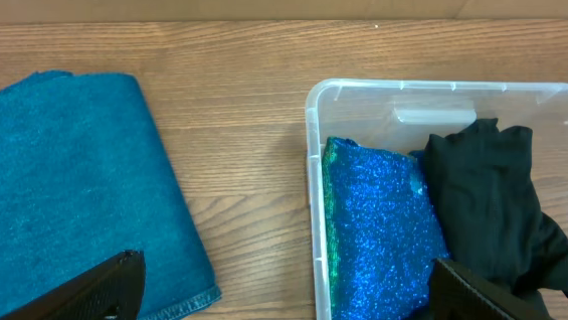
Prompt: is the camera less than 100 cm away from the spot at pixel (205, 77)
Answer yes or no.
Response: Yes

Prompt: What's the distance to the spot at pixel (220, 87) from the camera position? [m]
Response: That's 0.43 m.

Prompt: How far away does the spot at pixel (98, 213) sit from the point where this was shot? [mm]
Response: Approximately 318 mm.

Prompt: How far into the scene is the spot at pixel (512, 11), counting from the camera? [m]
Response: I'd estimate 0.49 m.

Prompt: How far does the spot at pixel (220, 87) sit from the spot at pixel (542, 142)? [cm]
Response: ~38 cm

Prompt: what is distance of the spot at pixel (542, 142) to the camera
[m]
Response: Estimated at 0.35 m.

